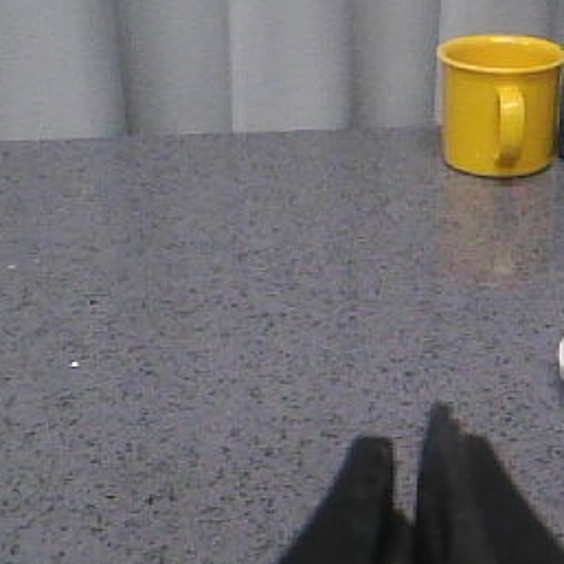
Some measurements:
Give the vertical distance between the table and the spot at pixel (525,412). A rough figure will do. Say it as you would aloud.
zero centimetres
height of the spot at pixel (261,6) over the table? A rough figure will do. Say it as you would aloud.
eight centimetres
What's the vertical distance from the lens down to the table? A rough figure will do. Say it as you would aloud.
twenty-three centimetres
